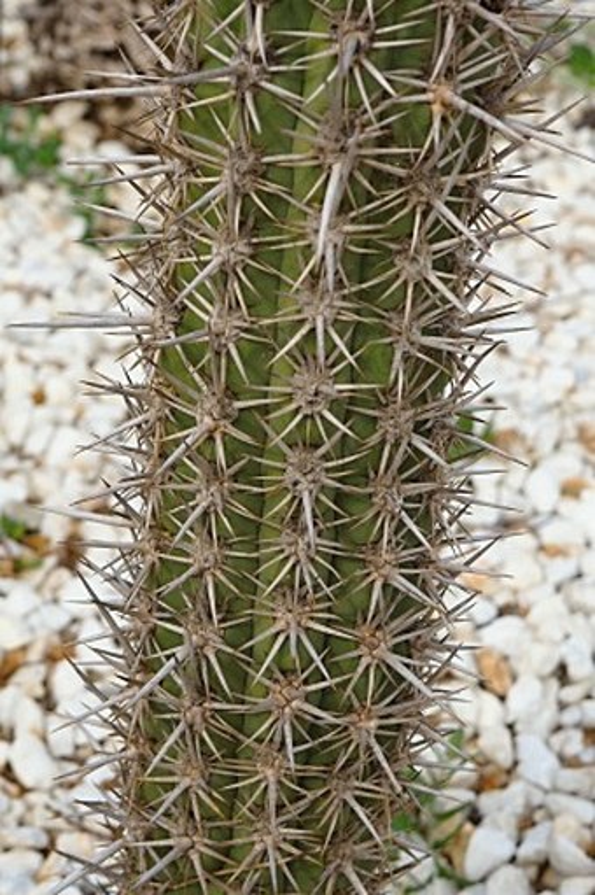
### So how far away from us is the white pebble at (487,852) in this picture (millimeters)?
1046 millimeters

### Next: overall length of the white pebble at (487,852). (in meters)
0.024 meters

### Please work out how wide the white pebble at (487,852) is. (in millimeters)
16 millimeters

